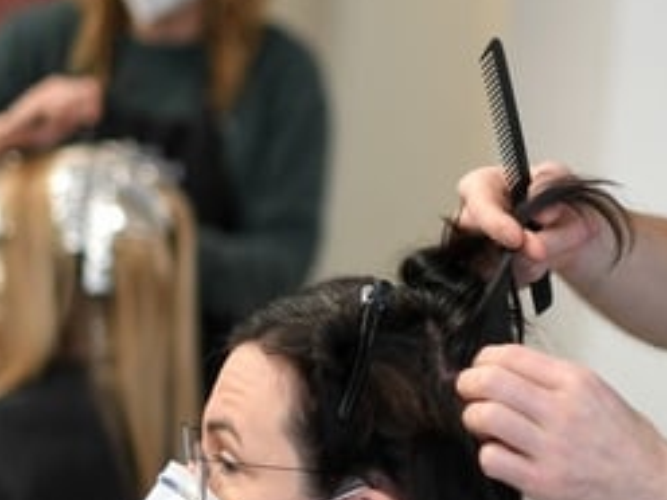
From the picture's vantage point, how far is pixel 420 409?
4.97 ft

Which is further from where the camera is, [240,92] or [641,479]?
[240,92]

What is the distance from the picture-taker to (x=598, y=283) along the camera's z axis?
1613 mm

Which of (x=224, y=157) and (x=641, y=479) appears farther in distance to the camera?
(x=224, y=157)

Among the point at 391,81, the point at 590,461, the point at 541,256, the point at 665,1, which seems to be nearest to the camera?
the point at 590,461

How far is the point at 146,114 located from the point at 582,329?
0.75 meters

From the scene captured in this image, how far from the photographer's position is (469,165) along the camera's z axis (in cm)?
465

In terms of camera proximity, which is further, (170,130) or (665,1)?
(170,130)

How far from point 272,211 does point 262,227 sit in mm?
32

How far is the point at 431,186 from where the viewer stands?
475cm

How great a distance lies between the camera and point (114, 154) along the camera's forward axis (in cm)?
258

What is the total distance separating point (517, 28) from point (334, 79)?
226 cm

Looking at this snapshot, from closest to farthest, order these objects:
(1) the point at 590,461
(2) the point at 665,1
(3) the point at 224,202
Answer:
(1) the point at 590,461 < (2) the point at 665,1 < (3) the point at 224,202

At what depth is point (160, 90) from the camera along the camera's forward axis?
285cm

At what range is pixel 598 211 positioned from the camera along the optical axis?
1565mm

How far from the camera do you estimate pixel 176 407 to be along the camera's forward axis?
8.18 feet

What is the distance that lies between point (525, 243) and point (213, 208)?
53.3 inches

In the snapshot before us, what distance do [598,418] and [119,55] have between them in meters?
1.79

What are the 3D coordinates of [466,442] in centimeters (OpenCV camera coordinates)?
(10, 15, 152)

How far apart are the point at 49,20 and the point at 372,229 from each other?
1970 mm

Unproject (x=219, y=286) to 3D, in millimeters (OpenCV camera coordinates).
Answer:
(-148, 48, 2639)

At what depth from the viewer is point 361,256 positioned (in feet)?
16.0

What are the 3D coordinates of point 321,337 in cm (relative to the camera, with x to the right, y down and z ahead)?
(-1, 7, 157)
